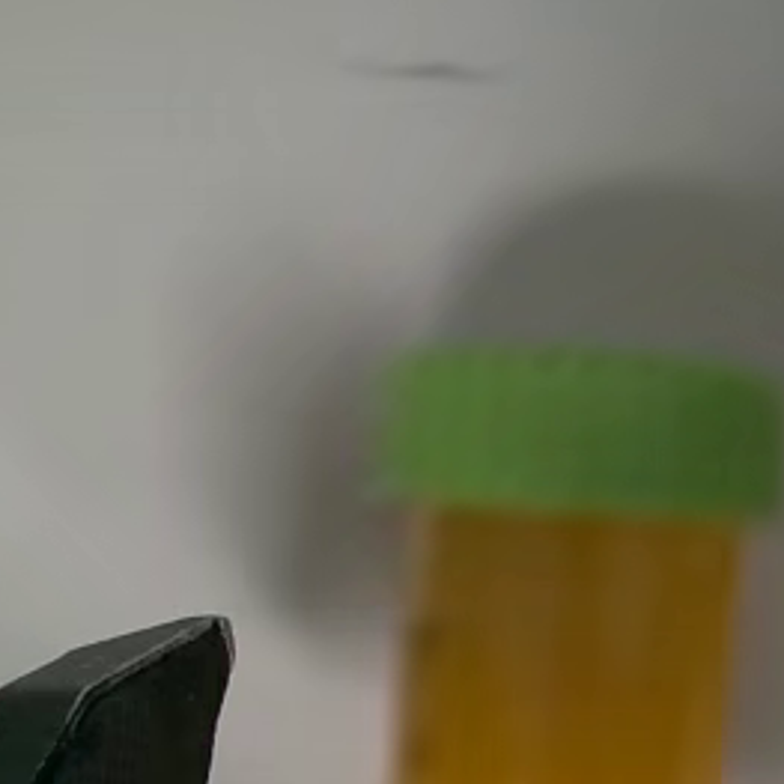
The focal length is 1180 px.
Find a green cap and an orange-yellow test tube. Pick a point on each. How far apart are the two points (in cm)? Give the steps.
Green cap: at (493, 424), depth ≈ 9.5 cm
Orange-yellow test tube: at (585, 484), depth ≈ 9.4 cm
Offset across the image ≈ 0.9 cm
Depth offset = 9.5 − 9.4 = 0.1 cm
Straight-line distance = √(offset across the image² + depth offset²) = √(0.9² + 0.1²) = 0.9 cm
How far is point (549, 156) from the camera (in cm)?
12.0
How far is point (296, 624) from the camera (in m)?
0.120
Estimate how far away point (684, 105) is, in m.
0.118
